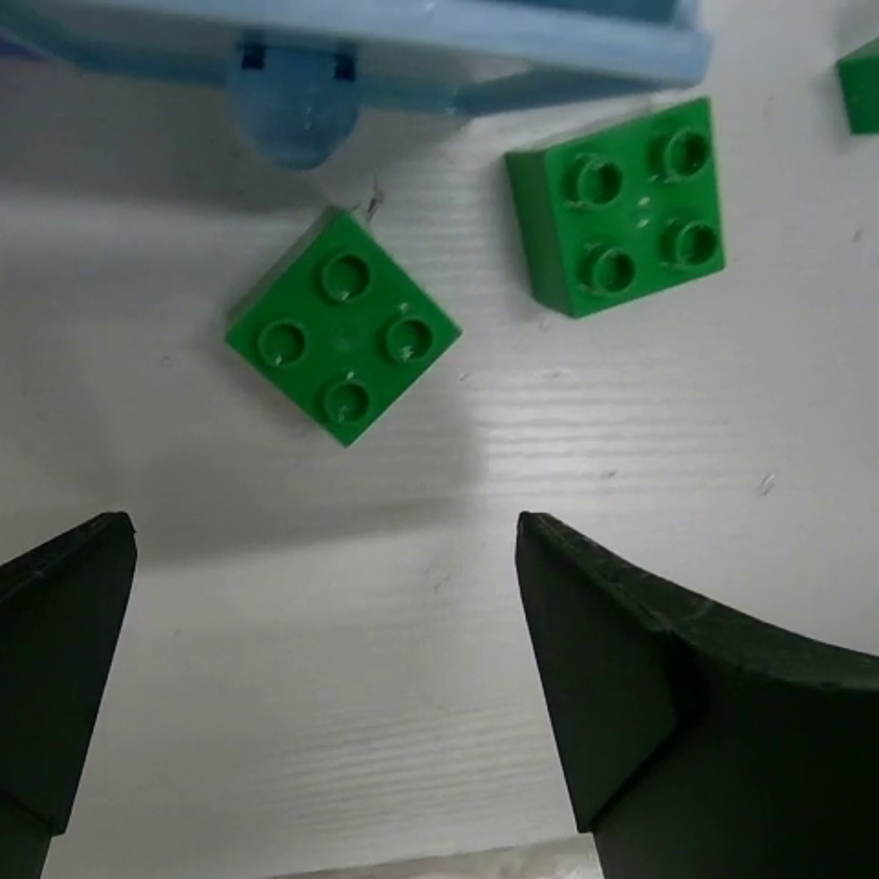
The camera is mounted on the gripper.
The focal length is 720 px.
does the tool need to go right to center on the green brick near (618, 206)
Yes.
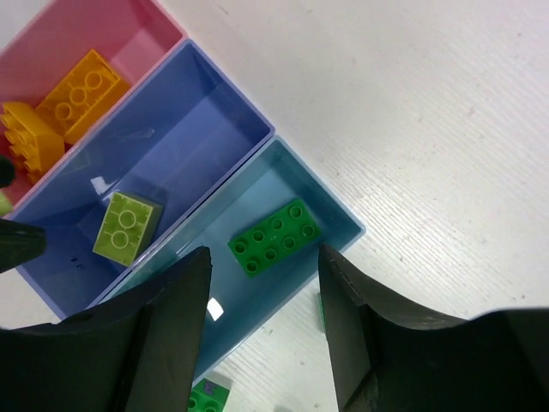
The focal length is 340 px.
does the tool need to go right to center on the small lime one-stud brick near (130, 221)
No.
